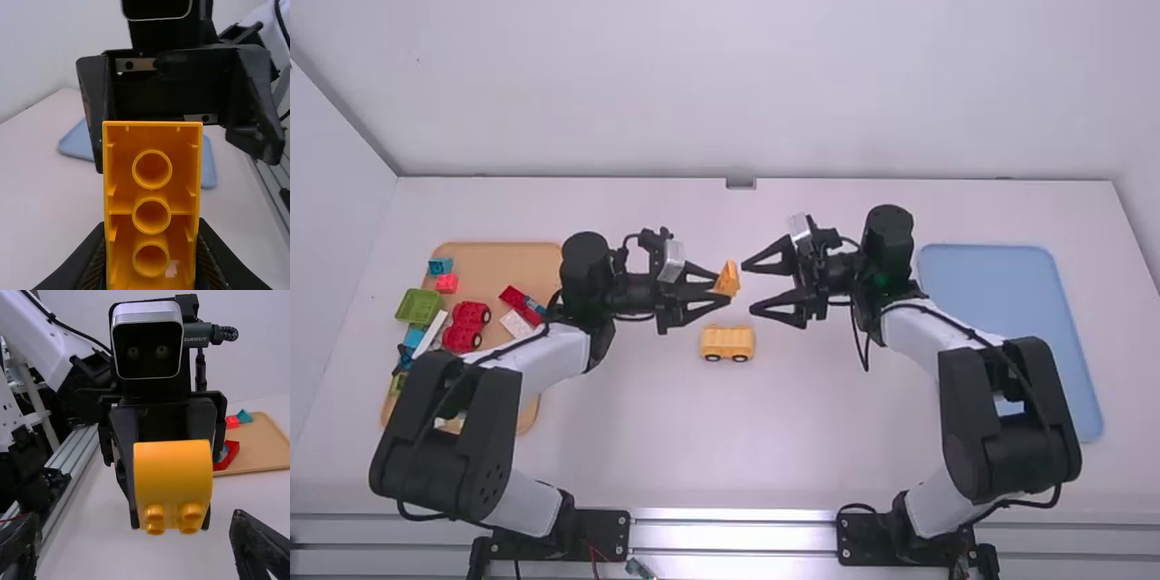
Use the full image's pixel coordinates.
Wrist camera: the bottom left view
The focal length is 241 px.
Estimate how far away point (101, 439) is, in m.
0.20
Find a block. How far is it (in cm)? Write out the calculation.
Pixel: (174, 479)
Endpoints: (134, 489), (211, 486)
Size in pixels = √((211 − 134)² + (489 − 486)²) = 77 px
Real size ≈ 3.1 cm
Depth = focal length × real size ÷ size in pixels = 241 × 3.1 ÷ 77 = 9.7 cm
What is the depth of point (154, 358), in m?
0.15
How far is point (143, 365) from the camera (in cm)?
15.9
